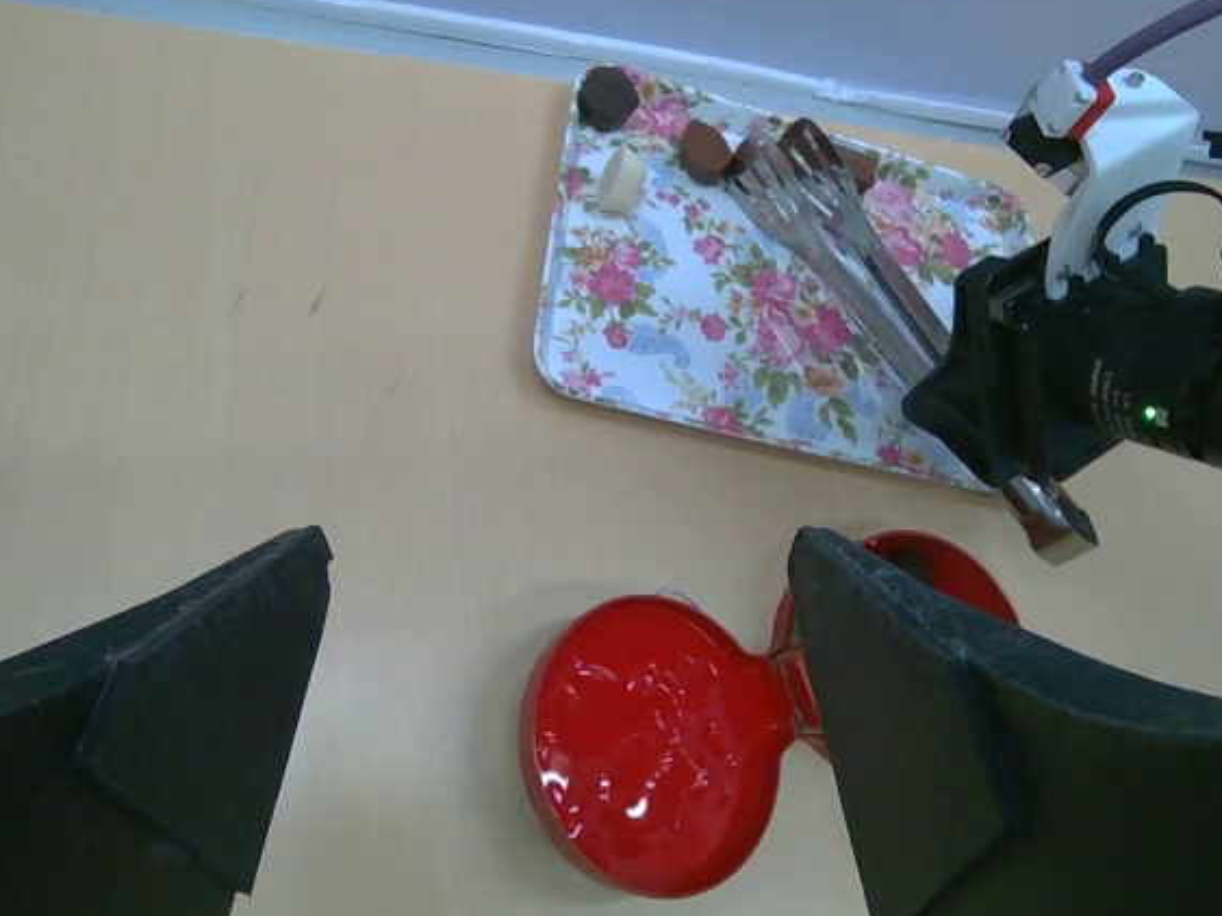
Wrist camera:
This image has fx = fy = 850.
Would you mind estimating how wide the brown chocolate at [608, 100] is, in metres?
0.035 m.
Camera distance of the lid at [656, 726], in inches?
13.2 in.
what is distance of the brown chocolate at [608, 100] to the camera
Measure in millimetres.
461 mm.
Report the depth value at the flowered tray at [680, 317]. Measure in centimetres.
43.8 cm.
